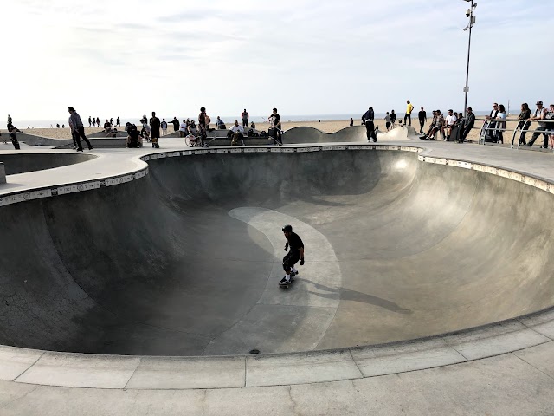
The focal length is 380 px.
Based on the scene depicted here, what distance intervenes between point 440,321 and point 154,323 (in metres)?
5.44

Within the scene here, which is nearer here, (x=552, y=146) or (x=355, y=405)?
(x=355, y=405)

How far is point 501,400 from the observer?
281 cm

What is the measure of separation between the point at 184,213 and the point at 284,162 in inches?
229

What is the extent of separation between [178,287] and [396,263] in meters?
5.58

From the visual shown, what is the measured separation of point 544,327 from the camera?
12.6 ft

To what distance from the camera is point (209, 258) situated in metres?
10.6

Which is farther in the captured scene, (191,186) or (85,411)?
(191,186)

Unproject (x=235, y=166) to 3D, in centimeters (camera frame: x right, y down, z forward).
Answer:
(-190, -187, 1739)

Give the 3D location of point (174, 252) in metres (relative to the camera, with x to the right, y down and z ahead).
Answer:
(-2.77, 1.20, 10.35)

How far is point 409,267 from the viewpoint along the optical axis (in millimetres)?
9859

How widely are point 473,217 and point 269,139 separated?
11967mm

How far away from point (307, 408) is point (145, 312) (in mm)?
5721

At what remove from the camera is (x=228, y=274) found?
31.8 ft

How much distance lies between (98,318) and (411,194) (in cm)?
1090

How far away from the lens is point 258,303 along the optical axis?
838cm

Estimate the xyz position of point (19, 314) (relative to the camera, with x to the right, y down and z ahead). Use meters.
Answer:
(-4.02, 1.66, 5.99)

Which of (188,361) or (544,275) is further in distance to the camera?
(544,275)

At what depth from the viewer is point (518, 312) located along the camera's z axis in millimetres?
6070

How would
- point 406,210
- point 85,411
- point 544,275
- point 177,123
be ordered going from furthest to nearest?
point 177,123
point 406,210
point 544,275
point 85,411

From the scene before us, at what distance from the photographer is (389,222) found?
507 inches

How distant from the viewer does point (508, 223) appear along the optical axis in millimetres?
9031

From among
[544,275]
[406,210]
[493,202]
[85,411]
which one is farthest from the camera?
[406,210]
